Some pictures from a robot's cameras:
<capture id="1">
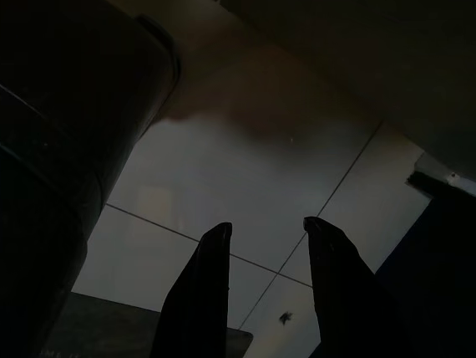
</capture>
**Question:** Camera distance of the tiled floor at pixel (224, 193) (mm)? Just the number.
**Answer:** 624

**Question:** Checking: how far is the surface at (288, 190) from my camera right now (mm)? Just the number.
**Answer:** 641

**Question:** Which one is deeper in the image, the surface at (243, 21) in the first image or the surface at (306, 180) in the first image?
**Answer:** surface at (306, 180) in the first image

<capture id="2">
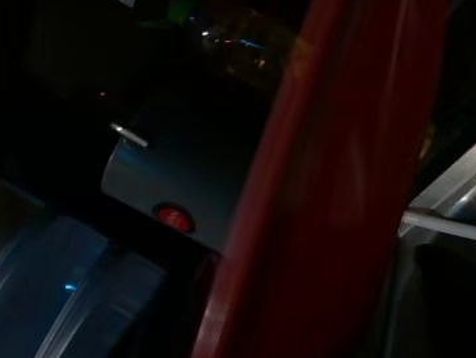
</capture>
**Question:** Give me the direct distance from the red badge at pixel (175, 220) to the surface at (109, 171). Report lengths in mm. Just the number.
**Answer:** 81

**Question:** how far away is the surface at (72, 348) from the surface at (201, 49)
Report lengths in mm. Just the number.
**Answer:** 397

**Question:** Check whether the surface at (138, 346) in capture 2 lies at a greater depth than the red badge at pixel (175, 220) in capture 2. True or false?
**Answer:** false

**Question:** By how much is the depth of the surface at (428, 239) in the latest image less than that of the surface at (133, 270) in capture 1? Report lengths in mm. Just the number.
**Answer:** 220

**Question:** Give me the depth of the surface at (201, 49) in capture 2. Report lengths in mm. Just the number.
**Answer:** 491

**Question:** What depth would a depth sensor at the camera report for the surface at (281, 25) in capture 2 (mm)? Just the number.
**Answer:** 463

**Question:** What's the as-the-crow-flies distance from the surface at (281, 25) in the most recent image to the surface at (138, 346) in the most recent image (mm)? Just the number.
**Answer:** 425

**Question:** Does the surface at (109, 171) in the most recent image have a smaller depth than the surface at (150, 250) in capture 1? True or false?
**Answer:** true

